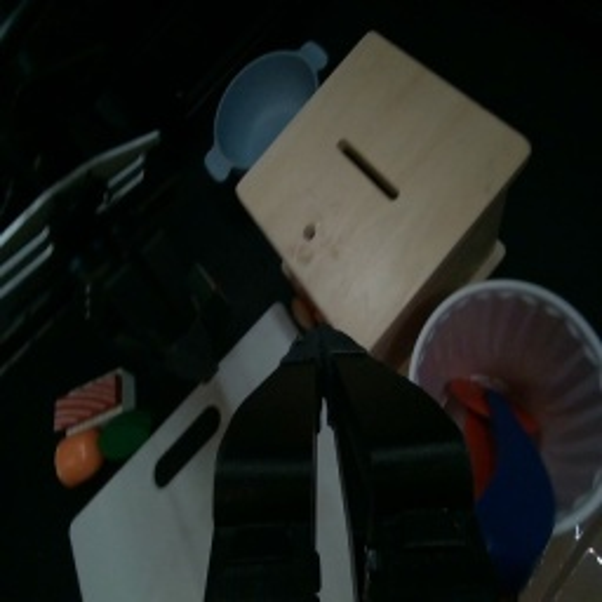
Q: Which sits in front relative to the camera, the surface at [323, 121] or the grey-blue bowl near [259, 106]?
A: The nearer one is the surface at [323, 121].
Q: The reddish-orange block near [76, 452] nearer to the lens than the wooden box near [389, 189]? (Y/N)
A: N
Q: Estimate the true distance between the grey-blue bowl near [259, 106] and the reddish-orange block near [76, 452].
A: I get 32.5 centimeters.
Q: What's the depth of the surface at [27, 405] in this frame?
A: Depth: 43.3 centimeters.
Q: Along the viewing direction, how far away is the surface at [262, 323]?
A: Around 36.1 centimeters.
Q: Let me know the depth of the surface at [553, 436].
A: Estimated at 22.1 centimeters.
